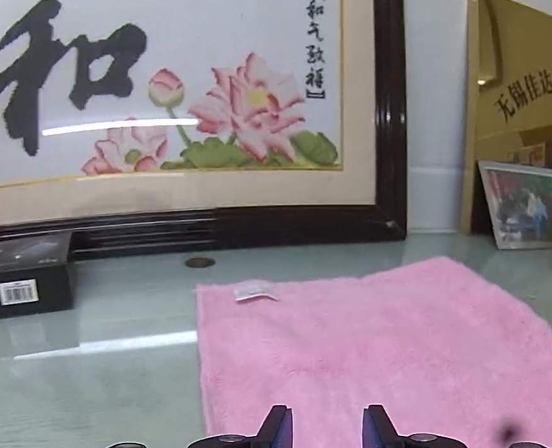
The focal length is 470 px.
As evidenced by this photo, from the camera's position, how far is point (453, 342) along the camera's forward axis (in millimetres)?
345

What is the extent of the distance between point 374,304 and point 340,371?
0.11m

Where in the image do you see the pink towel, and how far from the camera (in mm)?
[412, 369], 310 mm

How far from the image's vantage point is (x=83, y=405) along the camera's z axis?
0.28 meters

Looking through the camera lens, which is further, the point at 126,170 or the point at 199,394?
the point at 126,170

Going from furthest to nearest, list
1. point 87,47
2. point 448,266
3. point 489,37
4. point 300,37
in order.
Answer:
1. point 489,37
2. point 300,37
3. point 87,47
4. point 448,266

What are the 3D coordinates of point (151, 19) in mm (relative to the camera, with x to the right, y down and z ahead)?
(-158, -258, 537)

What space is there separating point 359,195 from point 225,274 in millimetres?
216

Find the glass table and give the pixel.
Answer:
[1, 402]

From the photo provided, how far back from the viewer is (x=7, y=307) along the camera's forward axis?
1.265 ft

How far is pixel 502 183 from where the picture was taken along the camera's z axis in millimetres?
666

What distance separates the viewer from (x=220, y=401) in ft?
0.90

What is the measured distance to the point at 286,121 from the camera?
0.59 metres

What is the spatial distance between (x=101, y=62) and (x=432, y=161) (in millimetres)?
498

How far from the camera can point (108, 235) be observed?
0.54m

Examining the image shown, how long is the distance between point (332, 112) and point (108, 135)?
280 mm

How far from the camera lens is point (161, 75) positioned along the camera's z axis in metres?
0.55

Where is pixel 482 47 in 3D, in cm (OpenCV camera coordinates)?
(30.8, -28.7, 65.2)

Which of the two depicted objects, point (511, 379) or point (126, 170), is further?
point (126, 170)
